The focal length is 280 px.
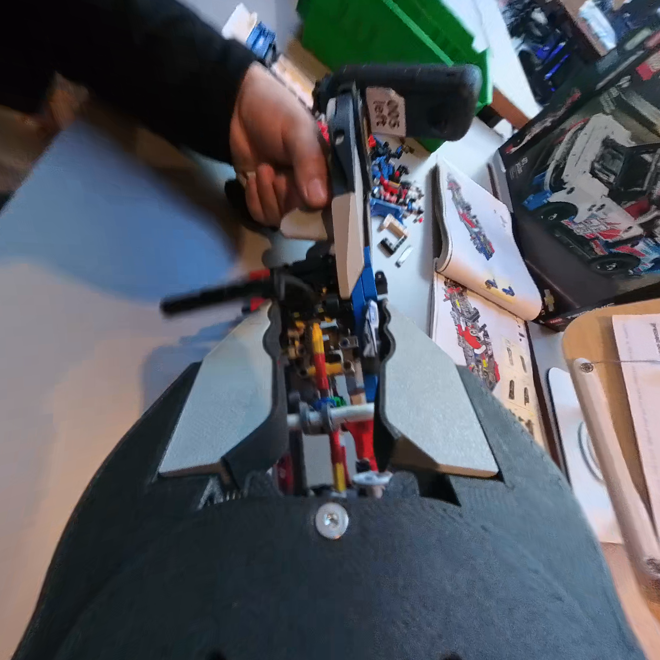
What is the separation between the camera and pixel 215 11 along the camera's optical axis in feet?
1.13

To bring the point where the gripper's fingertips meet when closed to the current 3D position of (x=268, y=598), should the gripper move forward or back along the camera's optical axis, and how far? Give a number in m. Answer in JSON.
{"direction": "back", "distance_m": 0.112}

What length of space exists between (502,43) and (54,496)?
1.31m

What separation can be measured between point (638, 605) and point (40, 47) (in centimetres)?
82.8

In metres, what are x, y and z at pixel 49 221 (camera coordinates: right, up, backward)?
(-0.197, 0.076, -0.194)

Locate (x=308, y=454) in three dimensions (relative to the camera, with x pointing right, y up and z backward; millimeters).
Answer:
(-16, -91, -203)

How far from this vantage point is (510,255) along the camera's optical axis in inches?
18.22

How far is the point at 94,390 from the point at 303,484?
0.15 meters

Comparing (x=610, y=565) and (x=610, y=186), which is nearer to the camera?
(x=610, y=565)

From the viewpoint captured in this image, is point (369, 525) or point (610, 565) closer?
point (369, 525)

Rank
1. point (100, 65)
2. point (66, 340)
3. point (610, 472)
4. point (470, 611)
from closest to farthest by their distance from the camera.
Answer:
point (470, 611) → point (66, 340) → point (100, 65) → point (610, 472)

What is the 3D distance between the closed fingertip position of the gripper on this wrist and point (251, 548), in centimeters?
11.9

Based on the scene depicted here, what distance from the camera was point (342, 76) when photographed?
0.21m

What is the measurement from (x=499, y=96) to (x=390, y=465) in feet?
2.84

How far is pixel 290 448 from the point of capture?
171 mm

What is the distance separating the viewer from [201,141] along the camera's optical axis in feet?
0.77

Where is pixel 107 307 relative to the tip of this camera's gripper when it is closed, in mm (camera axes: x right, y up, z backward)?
(-155, 2, -41)

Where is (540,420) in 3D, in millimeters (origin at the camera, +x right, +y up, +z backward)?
(288, -124, -379)

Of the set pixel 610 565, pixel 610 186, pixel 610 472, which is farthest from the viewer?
pixel 610 186

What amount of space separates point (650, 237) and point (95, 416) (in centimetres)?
63.8

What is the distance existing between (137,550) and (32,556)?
169 mm

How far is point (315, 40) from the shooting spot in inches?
15.63

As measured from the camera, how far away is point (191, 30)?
0.20m

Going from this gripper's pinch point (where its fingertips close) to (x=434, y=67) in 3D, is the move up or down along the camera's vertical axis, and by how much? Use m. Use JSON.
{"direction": "up", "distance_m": 0.170}

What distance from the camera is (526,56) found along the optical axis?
9.159 feet

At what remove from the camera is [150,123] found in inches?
9.70
